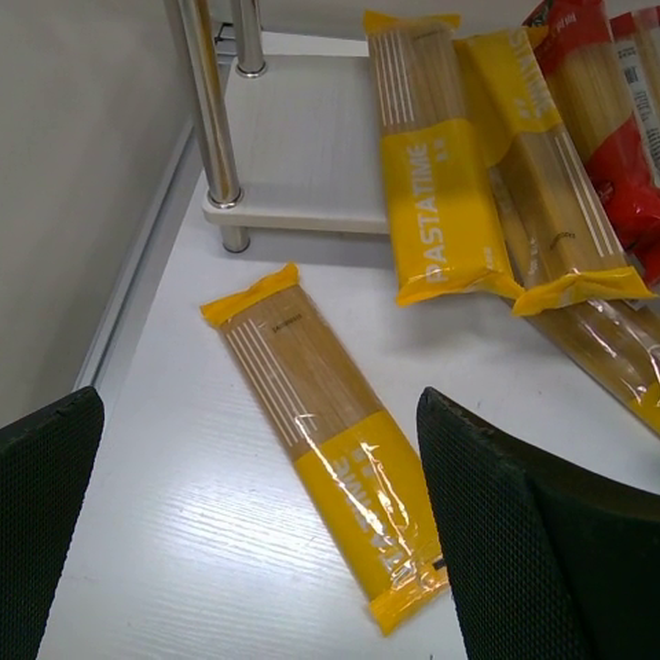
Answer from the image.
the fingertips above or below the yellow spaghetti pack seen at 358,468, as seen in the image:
above
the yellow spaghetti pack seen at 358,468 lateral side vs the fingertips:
right
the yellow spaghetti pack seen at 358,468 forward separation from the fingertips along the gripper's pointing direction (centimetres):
8.9
